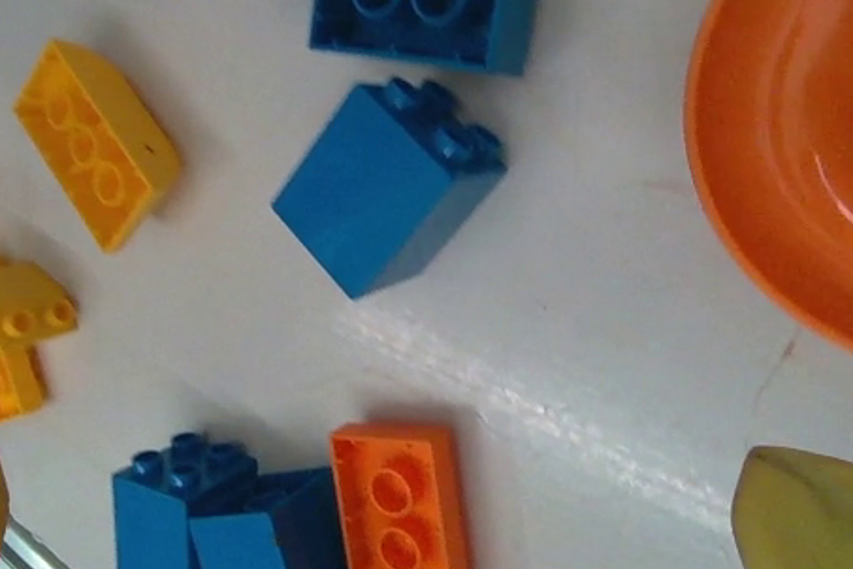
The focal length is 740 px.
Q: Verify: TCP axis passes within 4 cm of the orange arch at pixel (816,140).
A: No
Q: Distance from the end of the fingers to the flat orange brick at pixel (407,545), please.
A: 11.5 cm
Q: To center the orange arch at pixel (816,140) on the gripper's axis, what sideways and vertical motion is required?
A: Right by 8.0 cm, up by 2.5 cm
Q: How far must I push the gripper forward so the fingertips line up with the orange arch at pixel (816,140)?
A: 5.6 cm
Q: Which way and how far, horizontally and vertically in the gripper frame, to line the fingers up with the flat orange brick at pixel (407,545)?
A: Right by 1.1 cm, down by 9.4 cm
